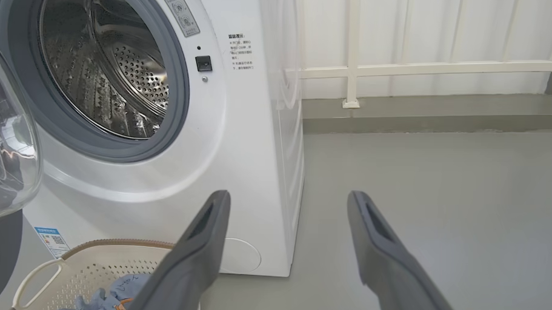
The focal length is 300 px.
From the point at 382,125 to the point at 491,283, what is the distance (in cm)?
63.1

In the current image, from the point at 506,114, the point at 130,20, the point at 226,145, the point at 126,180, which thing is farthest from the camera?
the point at 506,114

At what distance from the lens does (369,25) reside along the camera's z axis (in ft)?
3.400

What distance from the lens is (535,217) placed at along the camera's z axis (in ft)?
2.216

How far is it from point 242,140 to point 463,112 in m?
0.915

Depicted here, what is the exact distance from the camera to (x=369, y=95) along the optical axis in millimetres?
1211

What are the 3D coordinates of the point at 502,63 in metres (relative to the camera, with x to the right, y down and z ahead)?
(0.774, -0.315, 0.991)

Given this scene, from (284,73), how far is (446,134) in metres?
0.841

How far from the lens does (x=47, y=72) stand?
1.689 ft

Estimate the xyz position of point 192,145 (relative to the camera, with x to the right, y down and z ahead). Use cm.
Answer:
(-13.5, -1.5, 48.3)

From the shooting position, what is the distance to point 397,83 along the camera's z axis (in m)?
1.169

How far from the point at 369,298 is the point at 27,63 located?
72.0cm

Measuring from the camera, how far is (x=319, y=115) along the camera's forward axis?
3.620 feet

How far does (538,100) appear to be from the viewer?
3.427ft

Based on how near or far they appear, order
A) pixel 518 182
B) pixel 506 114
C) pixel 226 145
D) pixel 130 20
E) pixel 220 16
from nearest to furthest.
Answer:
pixel 220 16 → pixel 226 145 → pixel 130 20 → pixel 518 182 → pixel 506 114

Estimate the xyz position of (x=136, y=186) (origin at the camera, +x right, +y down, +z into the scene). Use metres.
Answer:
(-0.258, 0.057, 0.550)

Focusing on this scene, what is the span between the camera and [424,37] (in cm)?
102.3

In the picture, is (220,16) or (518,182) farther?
(518,182)

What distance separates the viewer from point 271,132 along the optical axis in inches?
16.78

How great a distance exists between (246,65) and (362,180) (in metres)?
0.600

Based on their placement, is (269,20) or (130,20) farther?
(130,20)

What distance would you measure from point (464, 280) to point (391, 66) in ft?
2.476

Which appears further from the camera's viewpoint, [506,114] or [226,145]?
[506,114]
